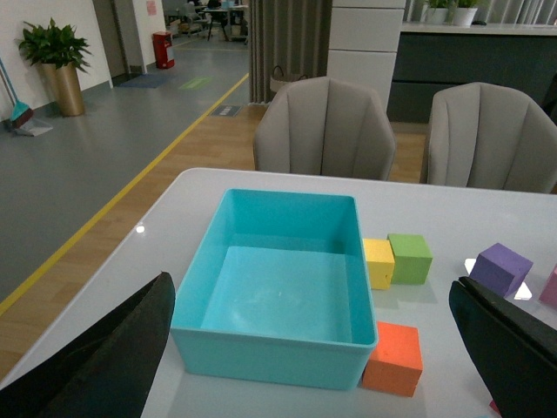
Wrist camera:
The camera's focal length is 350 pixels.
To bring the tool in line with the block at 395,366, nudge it right.
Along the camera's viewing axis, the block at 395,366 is 398 mm out.
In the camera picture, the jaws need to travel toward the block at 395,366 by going down.
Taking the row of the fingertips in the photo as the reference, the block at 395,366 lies below it.
